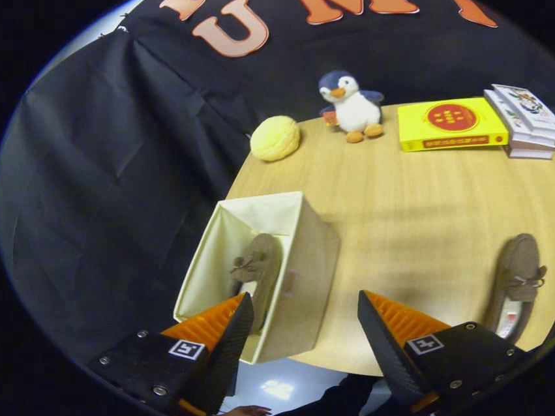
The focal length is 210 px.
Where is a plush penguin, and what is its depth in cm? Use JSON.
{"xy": [352, 107], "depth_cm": 47.8}
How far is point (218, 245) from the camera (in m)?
0.376
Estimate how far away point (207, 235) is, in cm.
35.6
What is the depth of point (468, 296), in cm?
23.2
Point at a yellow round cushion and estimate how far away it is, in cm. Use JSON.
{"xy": [275, 138], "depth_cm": 58.4}
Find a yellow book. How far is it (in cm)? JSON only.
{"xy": [450, 123], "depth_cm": 36.2}
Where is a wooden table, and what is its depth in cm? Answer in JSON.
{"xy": [425, 221], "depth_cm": 34.5}
